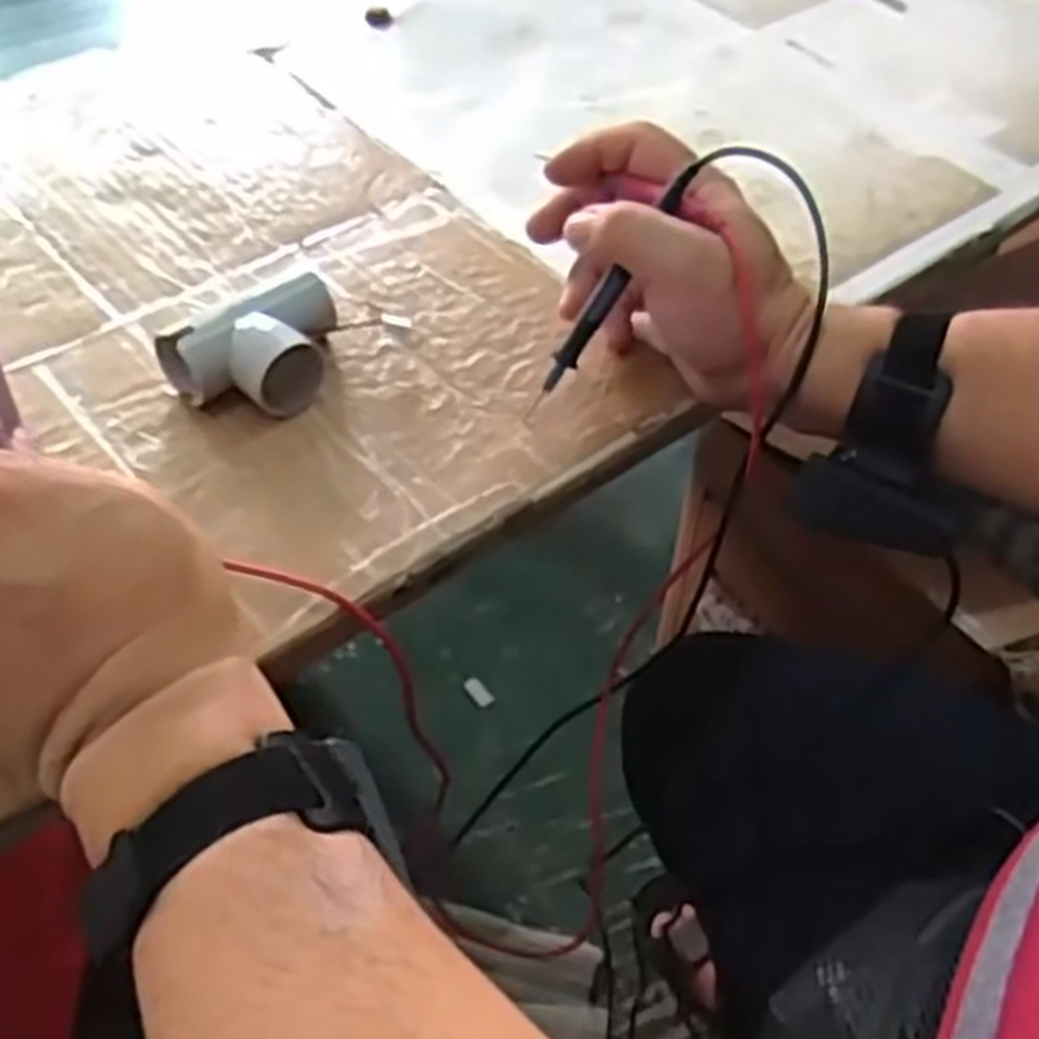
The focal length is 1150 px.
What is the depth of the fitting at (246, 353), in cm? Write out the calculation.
Opposite edges: (159, 334), (328, 333)
Physical size ≈ 7.3 cm
Size in the image = √((328 − 159)² + (334 − 333)²) = 169 px
Depth = focal length × physical size ÷ size in the image = 1150 × 7.3 ÷ 169 = 49.7 cm
